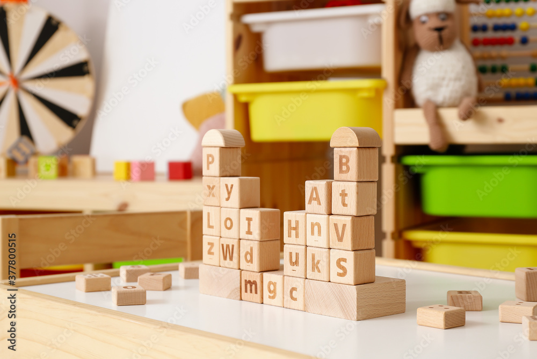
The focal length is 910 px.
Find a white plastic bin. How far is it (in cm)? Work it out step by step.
Pixel: (319, 37)
Opposite edges: (252, 30), (381, 36)
Size in the image = √((381 − 252)² + (36 − 30)²) = 129 px
Physical size ≈ 27.8 cm
Depth = focal length × physical size ÷ size in the image = 910 × 27.8 ÷ 129 = 196.1 cm
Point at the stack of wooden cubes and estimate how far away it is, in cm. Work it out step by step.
Pixel: (234, 223)
Opposite edges: (223, 129), (244, 299)
Size in the image = √((244 − 223)² + (299 − 129)²) = 171 px
Physical size ≈ 20.1 cm
Depth = focal length × physical size ÷ size in the image = 910 × 20.1 ÷ 171 = 107.0 cm
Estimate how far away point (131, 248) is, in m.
1.471
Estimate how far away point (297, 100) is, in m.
1.988
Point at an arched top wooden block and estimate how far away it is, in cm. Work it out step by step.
Pixel: (355, 138)
Opposite edges: (332, 137), (379, 138)
Size in the image = √((379 − 332)² + (138 − 137)²) = 47 px
Physical size ≈ 5.1 cm
Depth = focal length × physical size ÷ size in the image = 910 × 5.1 ÷ 47 = 98.7 cm
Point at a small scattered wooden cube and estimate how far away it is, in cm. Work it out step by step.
Pixel: (441, 316)
Opposite edges: (418, 316), (465, 317)
Size in the image = √((465 − 418)² + (317 − 316)²) = 47 px
Physical size ≈ 4.9 cm
Depth = focal length × physical size ÷ size in the image = 910 × 4.9 ÷ 47 = 94.9 cm
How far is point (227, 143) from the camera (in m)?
1.088
